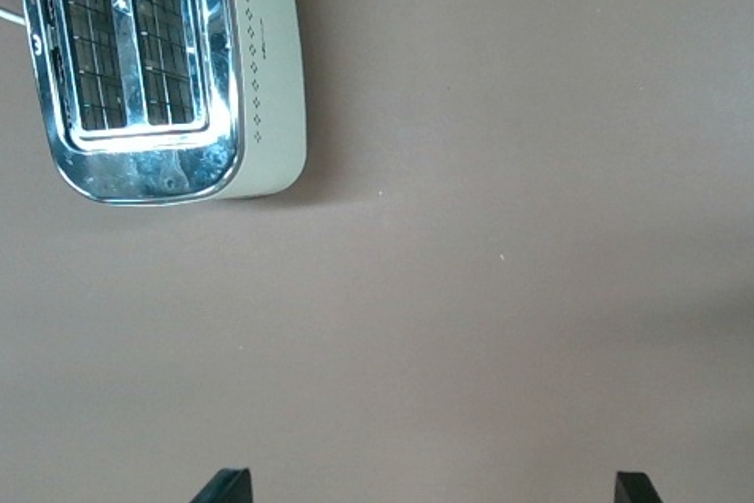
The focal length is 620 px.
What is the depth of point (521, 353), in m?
0.642
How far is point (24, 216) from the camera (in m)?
0.644
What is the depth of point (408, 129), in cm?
61.2
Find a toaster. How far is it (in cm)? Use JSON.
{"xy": [161, 11], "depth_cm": 46.9}
